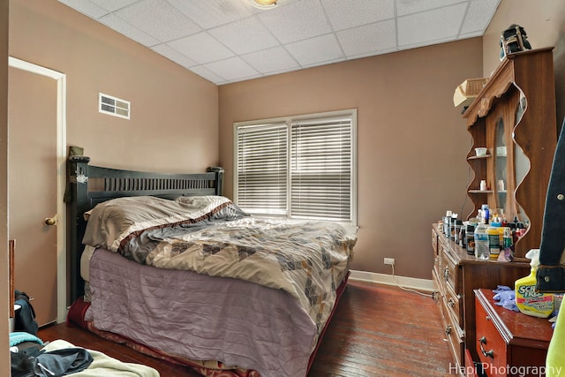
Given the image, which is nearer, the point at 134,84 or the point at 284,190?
the point at 134,84

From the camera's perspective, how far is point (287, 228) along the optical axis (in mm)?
2711

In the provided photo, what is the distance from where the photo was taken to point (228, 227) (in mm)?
2703

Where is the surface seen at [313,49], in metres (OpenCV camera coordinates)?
(0.37, -1.63, 3.17)

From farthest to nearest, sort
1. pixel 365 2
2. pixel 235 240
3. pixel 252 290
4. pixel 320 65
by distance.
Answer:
pixel 320 65
pixel 365 2
pixel 235 240
pixel 252 290

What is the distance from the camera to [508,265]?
1374mm

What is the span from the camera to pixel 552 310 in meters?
1.03

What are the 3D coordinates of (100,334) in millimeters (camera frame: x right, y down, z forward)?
(-1404, 1122, 2068)

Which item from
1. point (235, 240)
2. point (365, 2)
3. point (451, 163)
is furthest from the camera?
point (451, 163)

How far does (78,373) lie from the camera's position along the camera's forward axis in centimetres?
89

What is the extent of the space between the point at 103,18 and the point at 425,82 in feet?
11.3

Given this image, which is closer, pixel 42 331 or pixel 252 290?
pixel 252 290

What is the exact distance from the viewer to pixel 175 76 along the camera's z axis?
353cm

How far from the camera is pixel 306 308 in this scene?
4.77 ft

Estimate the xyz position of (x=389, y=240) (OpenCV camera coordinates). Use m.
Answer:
(1.31, 0.63, 3.27)

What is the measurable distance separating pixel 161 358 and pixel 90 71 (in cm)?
260

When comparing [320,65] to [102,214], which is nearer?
[102,214]

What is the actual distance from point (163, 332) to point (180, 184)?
6.92 ft

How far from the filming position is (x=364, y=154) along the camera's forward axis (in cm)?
341

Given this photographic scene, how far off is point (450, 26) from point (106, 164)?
3743 mm

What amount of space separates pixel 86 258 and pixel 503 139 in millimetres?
3391

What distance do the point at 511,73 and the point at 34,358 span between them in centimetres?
244

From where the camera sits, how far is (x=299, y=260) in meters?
1.67
